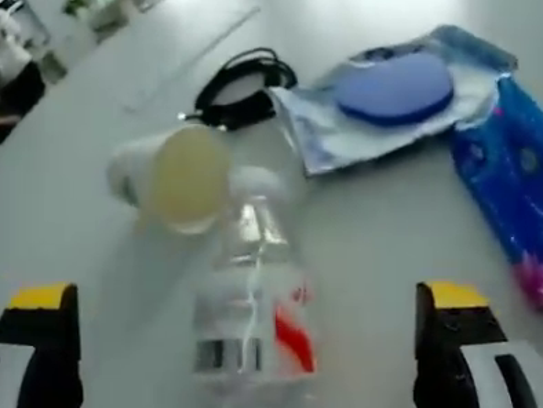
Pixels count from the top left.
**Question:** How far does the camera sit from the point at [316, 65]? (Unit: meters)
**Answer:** 0.269 m

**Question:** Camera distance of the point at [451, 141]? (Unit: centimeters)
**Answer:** 16.4 cm

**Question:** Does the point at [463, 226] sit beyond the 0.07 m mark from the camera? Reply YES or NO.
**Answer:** YES

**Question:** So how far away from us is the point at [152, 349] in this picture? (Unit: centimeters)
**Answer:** 16.1 cm

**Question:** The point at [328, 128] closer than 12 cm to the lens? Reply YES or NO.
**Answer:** NO

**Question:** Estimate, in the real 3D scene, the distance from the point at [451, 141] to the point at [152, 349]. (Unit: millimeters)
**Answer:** 234 mm

